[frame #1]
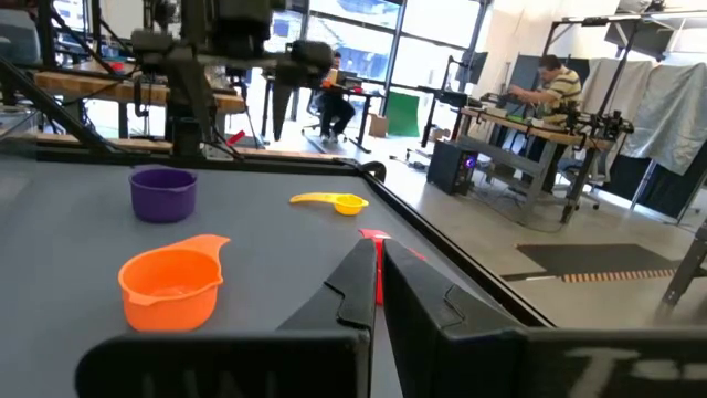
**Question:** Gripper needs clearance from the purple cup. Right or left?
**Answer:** Right.

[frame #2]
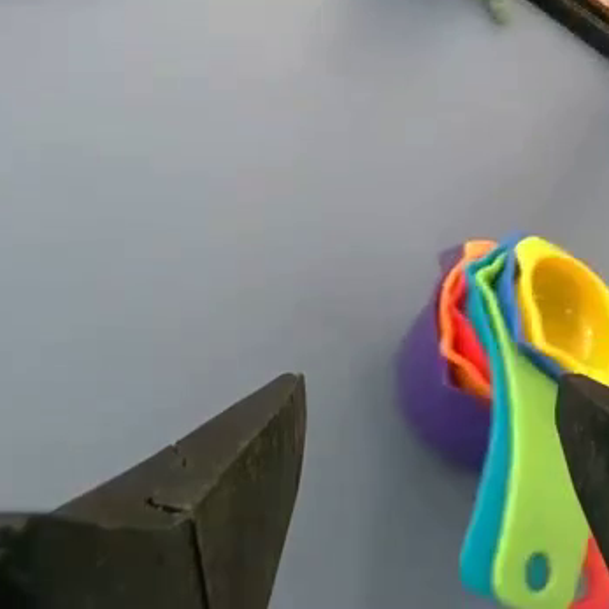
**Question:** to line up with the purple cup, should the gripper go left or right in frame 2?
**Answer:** Right.

